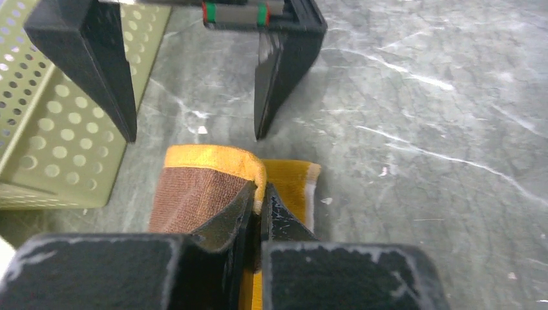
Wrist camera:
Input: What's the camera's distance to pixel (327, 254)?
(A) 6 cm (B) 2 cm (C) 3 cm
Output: C
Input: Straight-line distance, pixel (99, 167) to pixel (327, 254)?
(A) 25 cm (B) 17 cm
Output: A
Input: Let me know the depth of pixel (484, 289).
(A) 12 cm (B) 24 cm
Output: A
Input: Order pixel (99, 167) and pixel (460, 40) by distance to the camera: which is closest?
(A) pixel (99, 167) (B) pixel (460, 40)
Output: B
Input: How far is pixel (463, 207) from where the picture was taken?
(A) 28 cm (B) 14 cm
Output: B
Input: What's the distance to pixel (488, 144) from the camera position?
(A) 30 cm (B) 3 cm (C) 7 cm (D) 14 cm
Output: D
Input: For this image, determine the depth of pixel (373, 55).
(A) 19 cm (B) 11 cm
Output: A
